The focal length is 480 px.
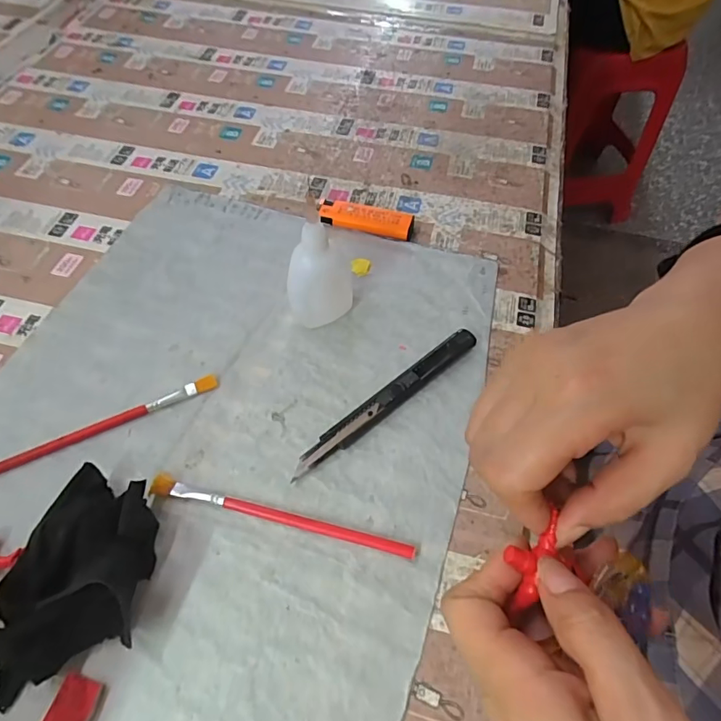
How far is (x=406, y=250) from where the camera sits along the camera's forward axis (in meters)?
0.38

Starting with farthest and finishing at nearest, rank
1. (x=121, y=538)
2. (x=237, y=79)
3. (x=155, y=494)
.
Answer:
(x=237, y=79), (x=155, y=494), (x=121, y=538)

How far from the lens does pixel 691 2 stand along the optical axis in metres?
0.91

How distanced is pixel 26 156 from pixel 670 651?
0.62m

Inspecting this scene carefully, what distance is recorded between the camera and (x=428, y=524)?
271 millimetres

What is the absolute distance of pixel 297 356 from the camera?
334 mm

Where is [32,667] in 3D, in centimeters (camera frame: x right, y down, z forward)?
(-14.7, 13.7, 22.8)

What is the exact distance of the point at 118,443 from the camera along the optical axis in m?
0.30

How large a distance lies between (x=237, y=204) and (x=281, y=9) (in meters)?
0.35

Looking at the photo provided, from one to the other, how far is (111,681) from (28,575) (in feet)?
0.21

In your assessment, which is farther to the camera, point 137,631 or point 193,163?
point 193,163

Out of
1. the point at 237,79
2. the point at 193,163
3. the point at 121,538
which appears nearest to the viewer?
the point at 121,538

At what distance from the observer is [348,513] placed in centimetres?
27.4

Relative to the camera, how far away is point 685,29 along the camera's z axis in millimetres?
963

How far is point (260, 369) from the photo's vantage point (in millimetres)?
327

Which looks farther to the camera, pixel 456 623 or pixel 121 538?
pixel 121 538

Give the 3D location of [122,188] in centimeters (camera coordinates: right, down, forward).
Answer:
(-21.1, -15.4, 42.6)

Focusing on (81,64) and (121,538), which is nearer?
(121,538)

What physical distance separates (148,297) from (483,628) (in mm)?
308

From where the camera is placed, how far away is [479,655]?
0.17 m

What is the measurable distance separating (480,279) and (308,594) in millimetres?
244

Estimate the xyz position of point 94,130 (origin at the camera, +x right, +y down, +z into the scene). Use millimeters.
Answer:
(-262, -227, 469)
